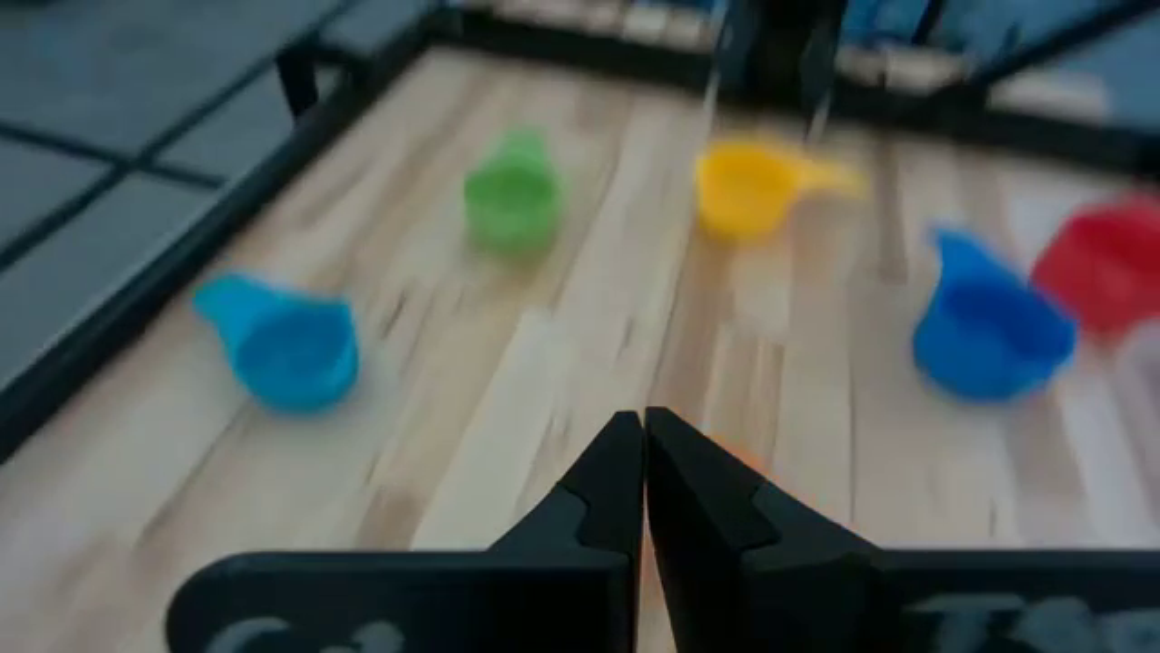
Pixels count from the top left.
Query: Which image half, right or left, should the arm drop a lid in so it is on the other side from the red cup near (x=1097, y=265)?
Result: left
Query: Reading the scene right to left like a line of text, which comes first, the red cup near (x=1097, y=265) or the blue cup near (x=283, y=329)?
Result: the red cup
